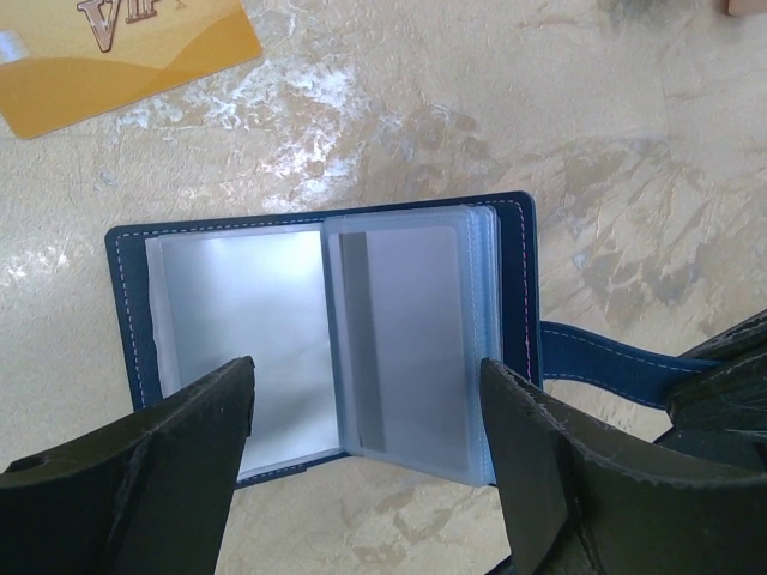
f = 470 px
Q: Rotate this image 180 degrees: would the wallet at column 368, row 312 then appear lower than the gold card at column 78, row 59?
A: no
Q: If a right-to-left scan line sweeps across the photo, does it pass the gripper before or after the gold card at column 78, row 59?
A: before
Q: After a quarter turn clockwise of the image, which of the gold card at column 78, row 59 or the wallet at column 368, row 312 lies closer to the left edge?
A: the wallet
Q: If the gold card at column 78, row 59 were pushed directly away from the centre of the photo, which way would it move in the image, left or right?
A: left
